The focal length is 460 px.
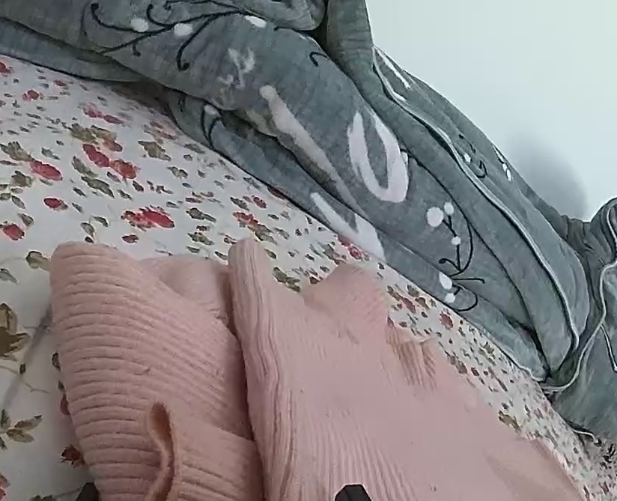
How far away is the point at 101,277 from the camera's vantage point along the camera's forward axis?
124 millimetres

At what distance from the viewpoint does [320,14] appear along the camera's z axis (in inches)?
17.38

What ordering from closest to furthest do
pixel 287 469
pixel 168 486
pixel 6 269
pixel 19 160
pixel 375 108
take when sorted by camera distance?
pixel 168 486 → pixel 287 469 → pixel 6 269 → pixel 19 160 → pixel 375 108

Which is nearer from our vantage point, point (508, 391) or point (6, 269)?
point (6, 269)

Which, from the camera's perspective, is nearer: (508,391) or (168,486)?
(168,486)

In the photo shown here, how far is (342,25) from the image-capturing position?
43.1cm

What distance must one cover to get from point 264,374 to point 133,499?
57 millimetres

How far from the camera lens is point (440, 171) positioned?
1.569ft

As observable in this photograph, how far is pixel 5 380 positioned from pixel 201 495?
6.8cm

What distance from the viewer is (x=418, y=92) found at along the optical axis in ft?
1.941

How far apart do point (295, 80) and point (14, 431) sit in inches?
13.91

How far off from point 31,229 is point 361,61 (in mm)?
371

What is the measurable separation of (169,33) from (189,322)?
0.306 m

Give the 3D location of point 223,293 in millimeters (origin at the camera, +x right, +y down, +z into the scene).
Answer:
(-32, 16, 173)

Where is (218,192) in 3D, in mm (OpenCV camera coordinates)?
(-66, -45, 341)

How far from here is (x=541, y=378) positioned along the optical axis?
63.5 centimetres

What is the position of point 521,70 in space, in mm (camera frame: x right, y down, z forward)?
(409, -364, 770)

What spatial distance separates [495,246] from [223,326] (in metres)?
0.438

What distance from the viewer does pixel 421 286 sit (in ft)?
1.635

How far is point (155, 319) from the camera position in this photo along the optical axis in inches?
4.89

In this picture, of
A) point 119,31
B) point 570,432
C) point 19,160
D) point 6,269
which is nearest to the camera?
point 6,269

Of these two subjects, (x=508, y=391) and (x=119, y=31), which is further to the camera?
(x=508, y=391)

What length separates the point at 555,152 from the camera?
0.860 metres
